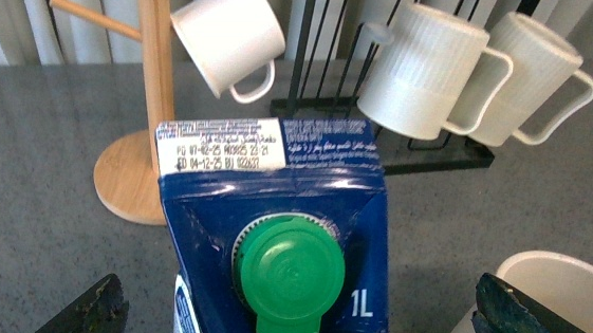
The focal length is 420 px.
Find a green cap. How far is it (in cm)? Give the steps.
Location: (289, 274)
Edges: (243, 297), (343, 255)
Size in the image = √((343 - 243)² + (297 - 255)²) = 108 px
True size ≈ 2.9 cm
Depth = focal length · true size / size in the image = 420 · 2.9 / 108 = 11.3 cm
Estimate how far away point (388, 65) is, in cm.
36.2
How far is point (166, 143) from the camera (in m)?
0.121
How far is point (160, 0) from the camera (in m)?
0.280
